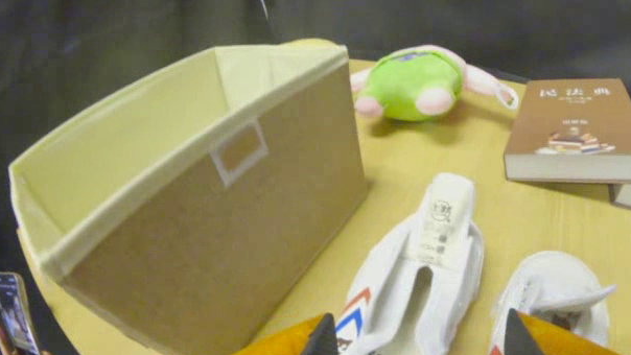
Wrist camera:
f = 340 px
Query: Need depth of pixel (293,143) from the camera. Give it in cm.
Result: 24.3 centimeters
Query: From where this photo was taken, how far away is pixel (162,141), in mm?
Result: 335 millimeters
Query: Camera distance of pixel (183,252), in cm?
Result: 18.0 centimeters
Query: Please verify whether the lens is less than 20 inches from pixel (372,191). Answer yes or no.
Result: yes
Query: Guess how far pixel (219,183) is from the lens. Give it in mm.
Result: 194 millimeters
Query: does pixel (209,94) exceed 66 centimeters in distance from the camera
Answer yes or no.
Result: no
